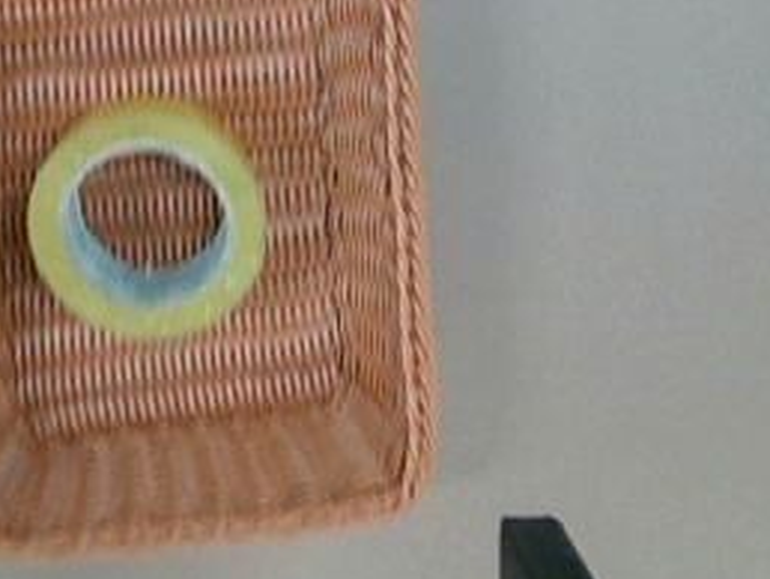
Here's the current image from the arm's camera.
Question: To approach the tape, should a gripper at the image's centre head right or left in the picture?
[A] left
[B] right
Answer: A

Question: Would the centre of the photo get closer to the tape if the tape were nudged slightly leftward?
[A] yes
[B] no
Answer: B

